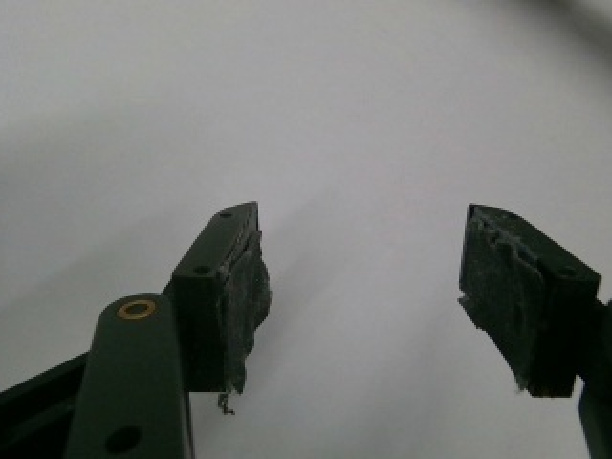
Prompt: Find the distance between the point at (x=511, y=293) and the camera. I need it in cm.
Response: ~8.1 cm

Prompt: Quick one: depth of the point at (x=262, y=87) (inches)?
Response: ~7.2 in

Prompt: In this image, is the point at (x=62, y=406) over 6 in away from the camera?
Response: no

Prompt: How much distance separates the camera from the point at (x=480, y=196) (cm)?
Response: ~19.1 cm

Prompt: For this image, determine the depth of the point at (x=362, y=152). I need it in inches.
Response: ~7.2 in

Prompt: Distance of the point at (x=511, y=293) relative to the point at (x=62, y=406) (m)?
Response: ~0.082 m

